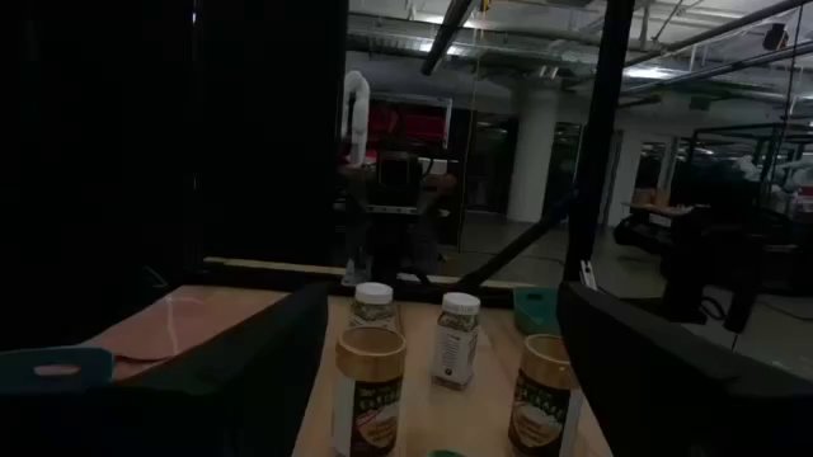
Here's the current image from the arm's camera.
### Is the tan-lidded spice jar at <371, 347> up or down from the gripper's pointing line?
Down.

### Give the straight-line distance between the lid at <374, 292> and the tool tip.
38.0 cm.

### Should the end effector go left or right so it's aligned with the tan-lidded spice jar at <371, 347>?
Left.

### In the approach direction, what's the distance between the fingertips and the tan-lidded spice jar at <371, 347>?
19.7 cm.

